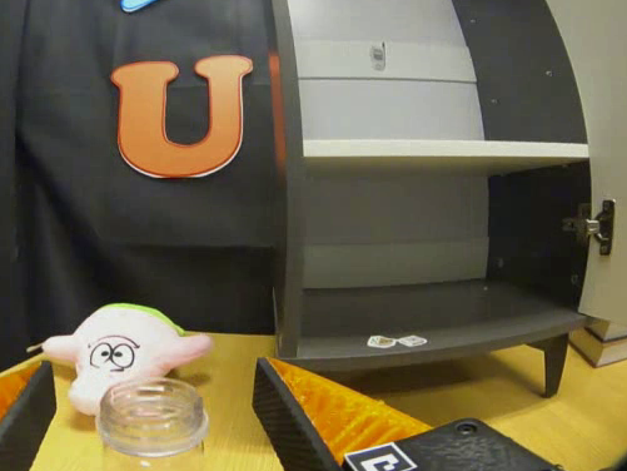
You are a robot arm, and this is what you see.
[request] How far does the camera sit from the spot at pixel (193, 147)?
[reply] It's about 0.726 meters away.
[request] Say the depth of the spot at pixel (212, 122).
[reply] Close to 0.727 meters.
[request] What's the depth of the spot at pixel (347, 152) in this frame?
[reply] Close to 0.317 meters.
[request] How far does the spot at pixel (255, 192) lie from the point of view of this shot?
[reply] 0.738 meters from the camera.
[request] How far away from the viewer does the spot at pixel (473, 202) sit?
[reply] 0.605 meters or so.
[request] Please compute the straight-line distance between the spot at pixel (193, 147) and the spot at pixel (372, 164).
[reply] Roughly 0.460 meters.
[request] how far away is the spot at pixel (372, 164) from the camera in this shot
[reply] Maybe 0.387 meters.
